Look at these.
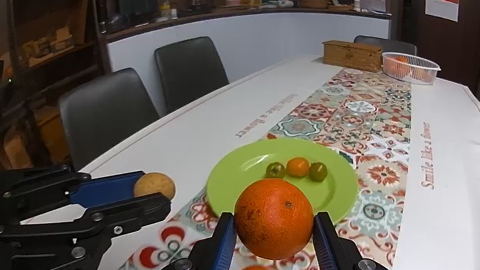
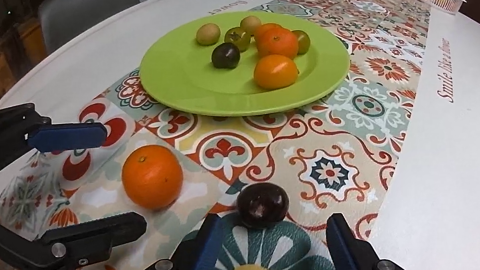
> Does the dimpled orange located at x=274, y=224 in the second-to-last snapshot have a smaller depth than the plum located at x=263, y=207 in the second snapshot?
Yes
